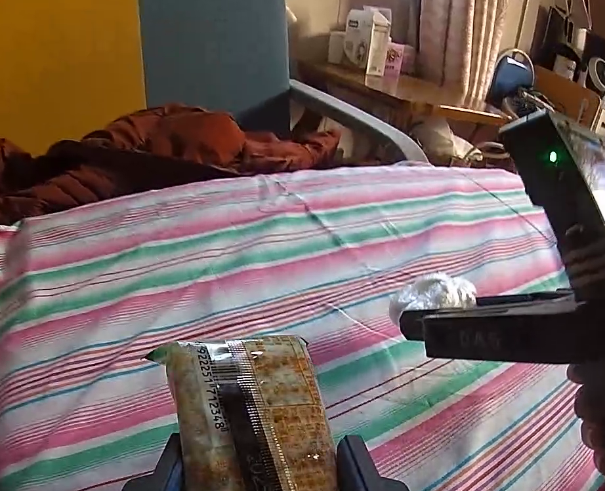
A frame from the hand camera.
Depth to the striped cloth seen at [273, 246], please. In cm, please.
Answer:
36.7 cm
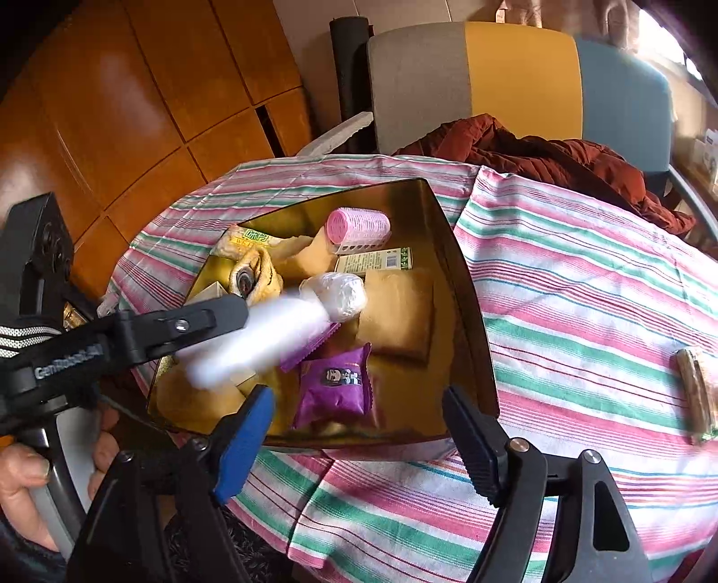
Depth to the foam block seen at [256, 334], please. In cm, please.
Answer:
16.9 cm
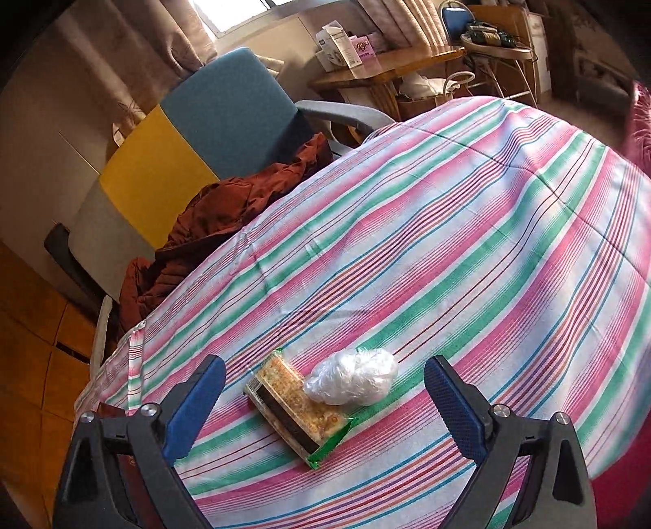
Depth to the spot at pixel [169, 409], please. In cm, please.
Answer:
6.6 cm
